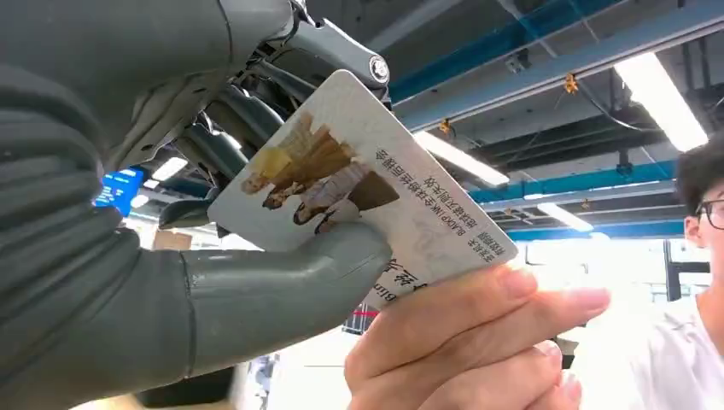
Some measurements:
How far does the camera sit from point column 224, row 390, in meters? Return JSON. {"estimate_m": 0.913}
